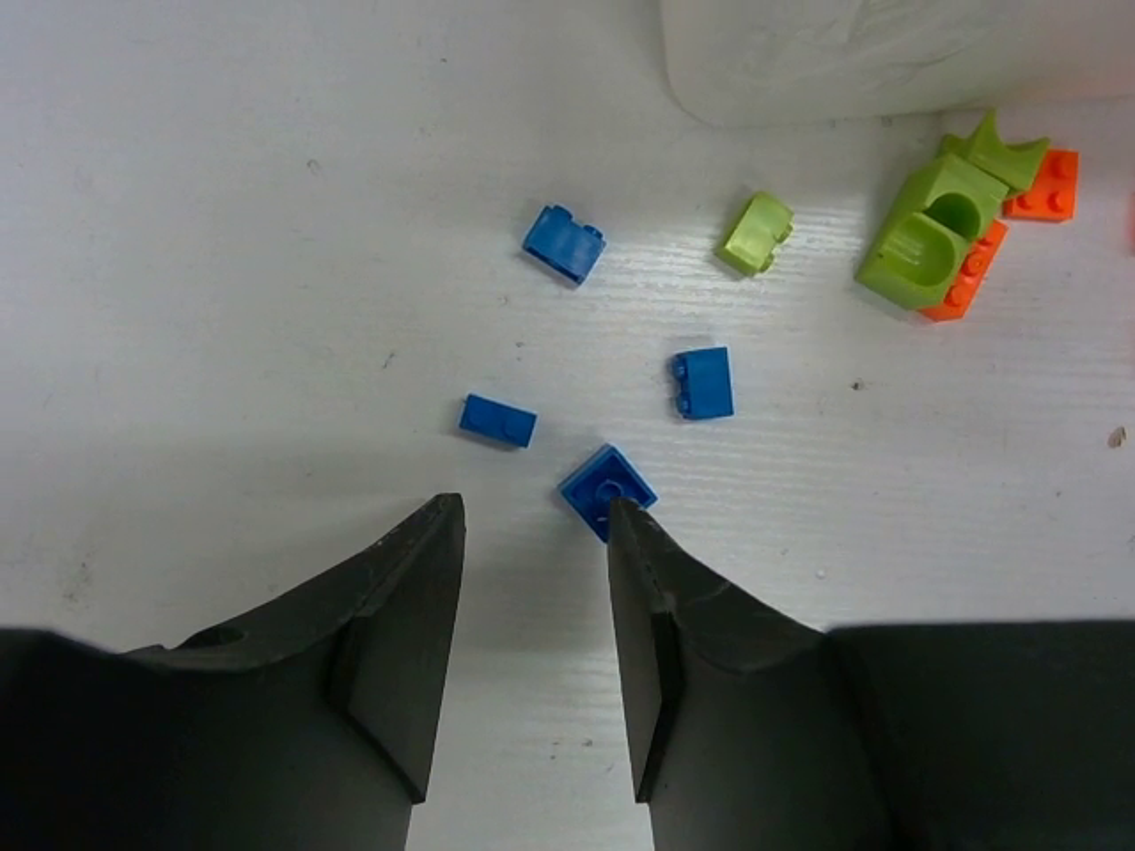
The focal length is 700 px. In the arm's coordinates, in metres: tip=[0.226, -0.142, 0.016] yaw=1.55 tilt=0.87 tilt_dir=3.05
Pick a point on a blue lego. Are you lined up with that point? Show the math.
Blue lego: pixel (609, 477)
Going straight down, the gripper lands at: (542, 504)
Offset right in the image ≈ 0.015 m
Offset up in the image ≈ 0.006 m
Image right, in the arm's axes = (cos(yaw), sin(yaw)) = (cos(1.55), sin(1.55)) = (0.021, 1.000)
Image up, in the arm's axes = (-sin(yaw), cos(yaw)) = (-1.000, 0.021)
Move = offset right × image right + offset up × image up = 0.015 × (0.021, 1.000) + 0.006 × (-1.000, 0.021) = (-0.006, 0.015) m
Goal = tip + move = (0.226, -0.142) + (-0.006, 0.015) = (0.220, -0.127) m
Length of the move = √((-0.006)² + 0.015²) = 0.016 m
Lined up (within 0.02 m)? 0.016 < 0.02, so yes
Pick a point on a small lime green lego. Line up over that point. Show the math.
Small lime green lego: pixel (763, 226)
Going straight down, the gripper lands at: (542, 504)
Offset right in the image ≈ 0.049 m
Offset up in the image ≈ 0.062 m
Image right, in the arm's axes = (cos(yaw), sin(yaw)) = (cos(1.55), sin(1.55)) = (0.021, 1.000)
Image up, in the arm's axes = (-sin(yaw), cos(yaw)) = (-1.000, 0.021)
Move = offset right × image right + offset up × image up = 0.049 × (0.021, 1.000) + 0.062 × (-1.000, 0.021) = (-0.061, 0.050) m
Goal = tip + move = (0.226, -0.142) + (-0.061, 0.050) = (0.165, -0.092) m
Length of the move = √((-0.061)² + 0.050²) = 0.079 m
Lined up already (within 0.02 m)? 0.079 ≥ 0.02, so no
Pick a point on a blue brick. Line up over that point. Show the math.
Blue brick: pixel (486, 417)
Going straight down, the gripper lands at: (542, 504)
Offset right in the image ≈ -0.012 m
Offset up in the image ≈ 0.020 m
Image right, in the arm's axes = (cos(yaw), sin(yaw)) = (cos(1.55), sin(1.55)) = (0.021, 1.000)
Image up, in the arm's axes = (-sin(yaw), cos(yaw)) = (-1.000, 0.021)
Move = offset right × image right + offset up × image up = -0.012 × (0.021, 1.000) + 0.020 × (-1.000, 0.021) = (-0.020, -0.012) m
Goal = tip + move = (0.226, -0.142) + (-0.020, -0.012) = (0.206, -0.154) m
Length of the move = √((-0.020)² + (-0.012)²) = 0.023 m
Lined up already (within 0.02 m)? 0.023 ≥ 0.02, so no
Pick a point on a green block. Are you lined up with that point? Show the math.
Green block: pixel (1015, 163)
Going straight down, the gripper lands at: (542, 504)
Offset right in the image ≈ 0.103 m
Offset up in the image ≈ 0.075 m
Image right, in the arm's axes = (cos(yaw), sin(yaw)) = (cos(1.55), sin(1.55)) = (0.021, 1.000)
Image up, in the arm's axes = (-sin(yaw), cos(yaw)) = (-1.000, 0.021)
Move = offset right × image right + offset up × image up = 0.103 × (0.021, 1.000) + 0.075 × (-1.000, 0.021) = (-0.073, 0.105) m
Goal = tip + move = (0.226, -0.142) + (-0.073, 0.105) = (0.153, -0.037) m
Length of the move = √((-0.073)² + 0.105²) = 0.128 m
Lined up (within 0.02 m)? 0.128 ≥ 0.02, so no
